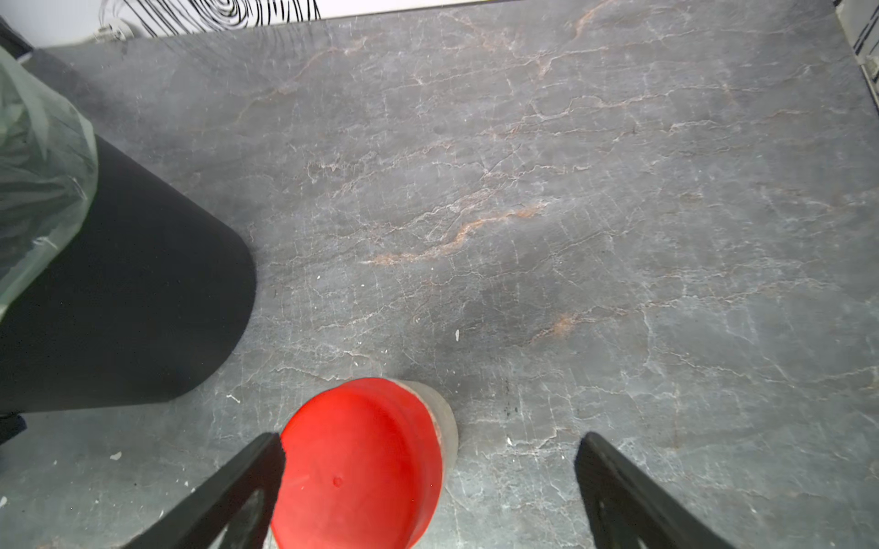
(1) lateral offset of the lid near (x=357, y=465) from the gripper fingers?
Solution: Left by 1.1 inches
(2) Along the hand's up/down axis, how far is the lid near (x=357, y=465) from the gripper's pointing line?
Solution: Down by 1.1 inches
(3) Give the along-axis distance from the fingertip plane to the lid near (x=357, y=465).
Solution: 0.5 inches
